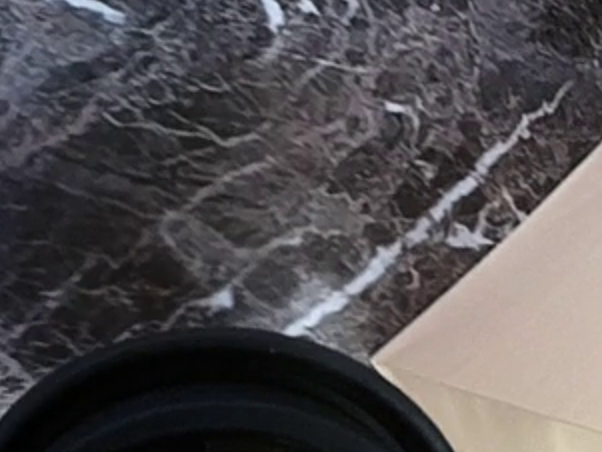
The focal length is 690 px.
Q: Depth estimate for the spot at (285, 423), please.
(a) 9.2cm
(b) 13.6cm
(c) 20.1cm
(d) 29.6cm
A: (a) 9.2cm
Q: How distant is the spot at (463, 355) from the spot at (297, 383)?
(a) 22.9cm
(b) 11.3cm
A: (b) 11.3cm
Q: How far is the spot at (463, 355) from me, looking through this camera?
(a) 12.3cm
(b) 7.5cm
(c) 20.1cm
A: (c) 20.1cm
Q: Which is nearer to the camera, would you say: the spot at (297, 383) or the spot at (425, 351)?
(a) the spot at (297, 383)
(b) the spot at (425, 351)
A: (a) the spot at (297, 383)
